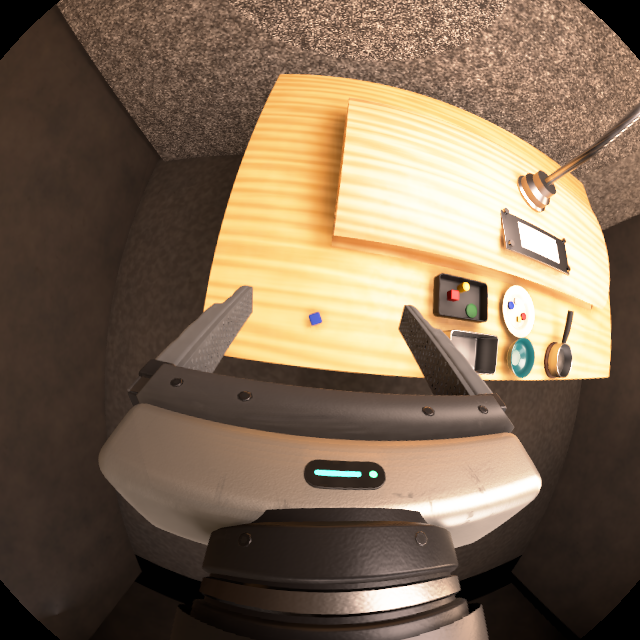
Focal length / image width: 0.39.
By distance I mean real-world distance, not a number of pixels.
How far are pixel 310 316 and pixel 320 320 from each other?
2.2 cm

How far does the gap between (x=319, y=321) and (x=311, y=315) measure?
21 millimetres

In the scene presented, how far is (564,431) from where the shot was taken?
4.150 ft

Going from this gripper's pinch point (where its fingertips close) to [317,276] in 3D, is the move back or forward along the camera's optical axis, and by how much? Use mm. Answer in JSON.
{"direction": "forward", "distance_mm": 337}

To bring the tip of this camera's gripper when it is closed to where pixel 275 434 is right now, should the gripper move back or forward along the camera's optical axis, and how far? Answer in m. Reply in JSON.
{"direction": "back", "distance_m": 0.149}

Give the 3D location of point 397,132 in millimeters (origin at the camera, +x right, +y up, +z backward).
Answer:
(186, 450, -457)

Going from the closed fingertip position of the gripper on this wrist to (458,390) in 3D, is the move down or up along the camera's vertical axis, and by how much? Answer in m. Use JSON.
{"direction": "down", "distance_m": 0.045}

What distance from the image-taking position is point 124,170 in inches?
41.24

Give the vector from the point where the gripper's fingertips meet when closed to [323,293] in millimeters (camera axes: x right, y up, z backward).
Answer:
(1, 48, -334)

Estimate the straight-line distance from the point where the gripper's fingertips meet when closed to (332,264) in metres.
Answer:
0.361

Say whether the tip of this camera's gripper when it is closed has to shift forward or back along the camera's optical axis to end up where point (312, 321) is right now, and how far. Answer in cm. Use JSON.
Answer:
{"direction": "forward", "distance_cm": 30.9}

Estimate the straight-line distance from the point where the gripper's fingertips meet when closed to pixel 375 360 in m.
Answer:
0.358

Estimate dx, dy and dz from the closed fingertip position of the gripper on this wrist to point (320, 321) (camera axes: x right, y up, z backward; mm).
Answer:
(-6, -13, -310)

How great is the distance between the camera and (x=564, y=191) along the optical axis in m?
0.499

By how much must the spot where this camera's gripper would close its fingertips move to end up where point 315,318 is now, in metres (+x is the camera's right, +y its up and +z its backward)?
(-0.016, -0.007, -0.310)

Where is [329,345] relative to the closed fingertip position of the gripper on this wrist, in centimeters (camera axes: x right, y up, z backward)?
(1.4, -6.5, -32.4)

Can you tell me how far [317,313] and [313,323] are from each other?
0.023m

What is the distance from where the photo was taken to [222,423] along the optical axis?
6.2cm

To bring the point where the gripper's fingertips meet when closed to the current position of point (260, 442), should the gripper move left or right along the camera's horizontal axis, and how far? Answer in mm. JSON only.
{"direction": "left", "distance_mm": 22}

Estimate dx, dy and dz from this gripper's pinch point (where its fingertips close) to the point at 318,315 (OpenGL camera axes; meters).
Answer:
(-0.010, -0.001, -0.311)
